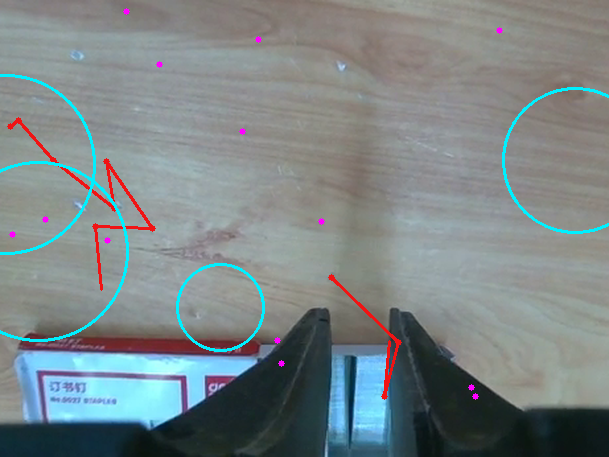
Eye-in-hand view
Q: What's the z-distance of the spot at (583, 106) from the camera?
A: About 154 mm from the camera.
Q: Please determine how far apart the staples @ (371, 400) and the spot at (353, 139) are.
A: ~79 mm
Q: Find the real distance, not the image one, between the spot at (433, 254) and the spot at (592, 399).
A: Roughly 75 mm in a straight line.
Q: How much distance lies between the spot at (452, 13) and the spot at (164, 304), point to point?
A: Around 115 mm, point to point.
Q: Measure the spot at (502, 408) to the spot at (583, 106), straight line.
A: About 108 mm.
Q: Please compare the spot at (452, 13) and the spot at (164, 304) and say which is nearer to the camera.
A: It looks like the spot at (452, 13) is nearer.
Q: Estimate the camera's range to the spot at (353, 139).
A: Somewhere near 159 mm.
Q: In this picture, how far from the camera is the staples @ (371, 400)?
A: Depth: 171 mm.
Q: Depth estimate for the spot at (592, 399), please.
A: About 175 mm from the camera.
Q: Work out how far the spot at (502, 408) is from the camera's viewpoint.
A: 79 mm.
